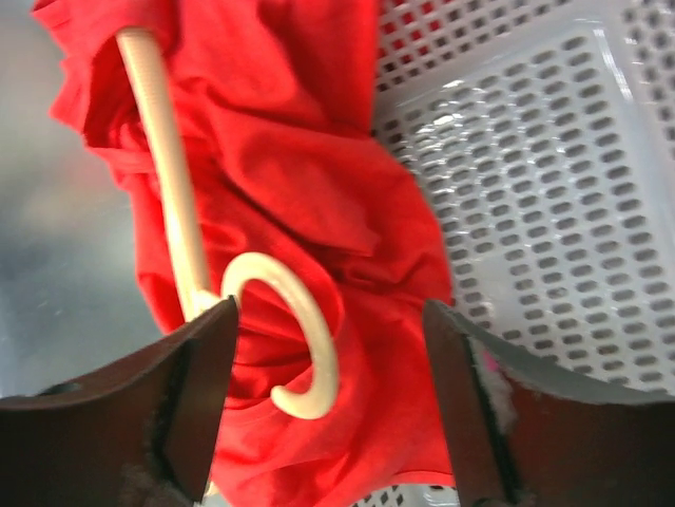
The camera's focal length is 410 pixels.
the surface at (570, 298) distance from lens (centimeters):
23.8
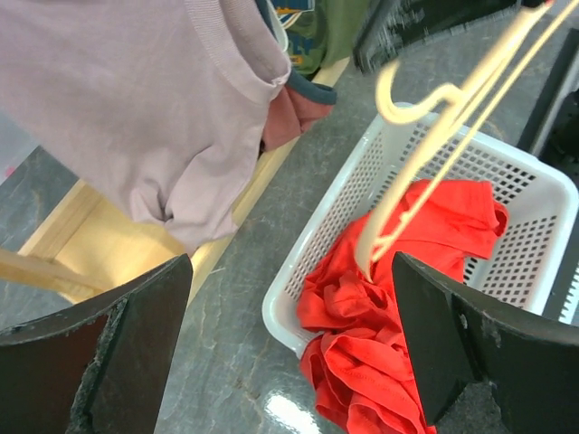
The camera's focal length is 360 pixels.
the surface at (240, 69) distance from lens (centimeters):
28.7
